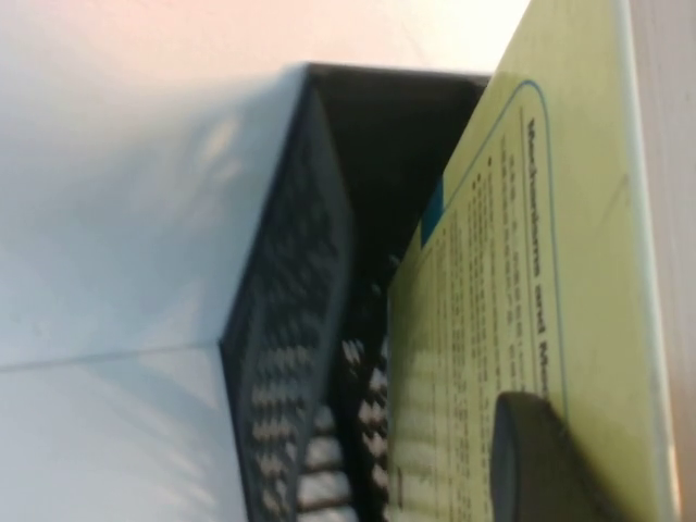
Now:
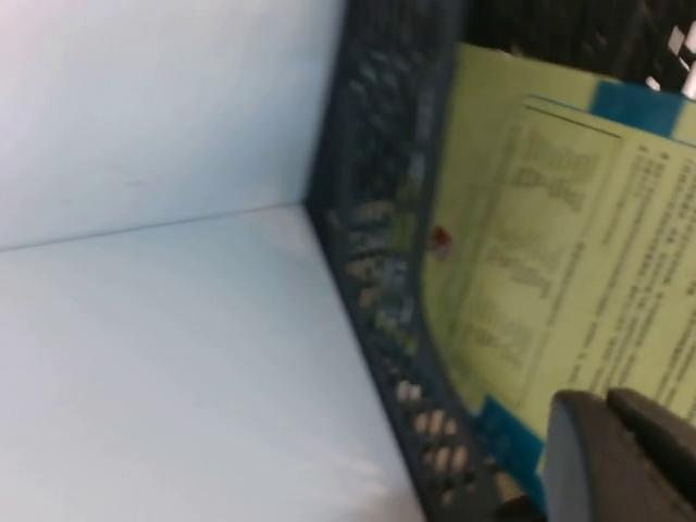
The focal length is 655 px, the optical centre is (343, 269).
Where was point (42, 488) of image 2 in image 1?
out of view
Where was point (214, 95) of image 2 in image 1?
[87, 264]
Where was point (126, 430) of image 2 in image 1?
out of view
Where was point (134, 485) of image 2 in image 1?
out of view
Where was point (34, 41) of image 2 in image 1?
out of view
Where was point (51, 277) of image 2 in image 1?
out of view
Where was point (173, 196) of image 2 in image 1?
[45, 341]
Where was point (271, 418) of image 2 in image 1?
out of view
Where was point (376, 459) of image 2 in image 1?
out of view
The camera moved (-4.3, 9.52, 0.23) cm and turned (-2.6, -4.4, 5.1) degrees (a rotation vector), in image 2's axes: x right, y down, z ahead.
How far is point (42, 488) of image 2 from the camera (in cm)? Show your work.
In image 1: out of view, so can't triangulate
Depth by eye: about 37.6 cm
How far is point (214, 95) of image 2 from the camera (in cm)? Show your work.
In image 1: (87, 264)
Lens distortion: small
Without the rotation = (87, 264) rotated by (2.6, 4.4, -5.1) degrees = (142, 255)
Disparity in y = 255 - 95 = 160 px
Pixels from centre = 255 - 269 = -14 px
Depth = (focal length * move down - pixels from centre * move ahead) / disparity = (655 * 9.52 - (-14) * 0.23) / 160 = (6235.6 - (-3.22)) / 160 = 6238.82 / 160 = 39.0 cm
